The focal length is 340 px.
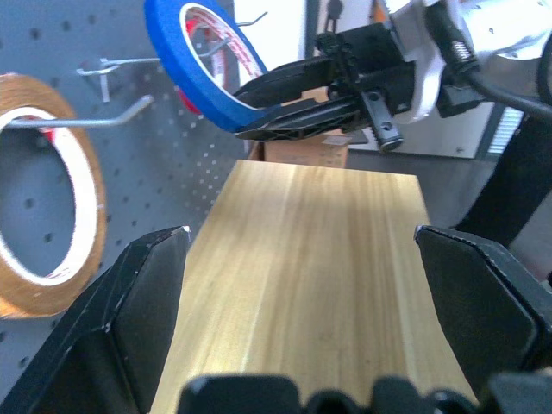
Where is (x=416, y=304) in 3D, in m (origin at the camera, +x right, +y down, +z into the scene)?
(0.139, 0.094, 0.334)

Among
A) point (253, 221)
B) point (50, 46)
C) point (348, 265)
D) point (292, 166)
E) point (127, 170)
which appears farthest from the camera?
point (292, 166)

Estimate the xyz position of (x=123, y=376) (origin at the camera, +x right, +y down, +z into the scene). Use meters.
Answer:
(-0.029, 0.032, 0.064)

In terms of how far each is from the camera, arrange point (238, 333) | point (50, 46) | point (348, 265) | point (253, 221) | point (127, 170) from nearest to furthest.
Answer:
point (50, 46) → point (127, 170) → point (238, 333) → point (348, 265) → point (253, 221)

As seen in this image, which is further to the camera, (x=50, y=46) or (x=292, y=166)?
(x=292, y=166)

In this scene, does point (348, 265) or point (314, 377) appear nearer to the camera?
point (314, 377)

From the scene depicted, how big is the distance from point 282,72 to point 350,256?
22.5 centimetres

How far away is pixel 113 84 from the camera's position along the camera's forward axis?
0.232m

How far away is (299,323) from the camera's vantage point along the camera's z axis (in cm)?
31.6

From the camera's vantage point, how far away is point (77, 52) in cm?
20.0

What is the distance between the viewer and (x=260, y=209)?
1.488 ft

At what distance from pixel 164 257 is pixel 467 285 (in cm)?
7.3

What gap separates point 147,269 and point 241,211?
0.377 meters

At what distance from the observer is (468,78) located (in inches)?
6.95

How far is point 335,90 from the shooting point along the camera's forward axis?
0.238 metres

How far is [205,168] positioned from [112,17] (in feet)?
0.709

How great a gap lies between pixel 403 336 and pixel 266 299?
0.130 m

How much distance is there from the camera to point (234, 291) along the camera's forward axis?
0.343 meters

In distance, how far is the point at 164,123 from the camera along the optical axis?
31.1 centimetres

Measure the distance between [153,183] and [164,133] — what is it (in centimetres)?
4.8

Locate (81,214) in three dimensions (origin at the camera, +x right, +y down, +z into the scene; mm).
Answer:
(-104, 3, 182)

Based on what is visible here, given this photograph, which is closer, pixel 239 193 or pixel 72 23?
pixel 72 23

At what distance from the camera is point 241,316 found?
0.319 m
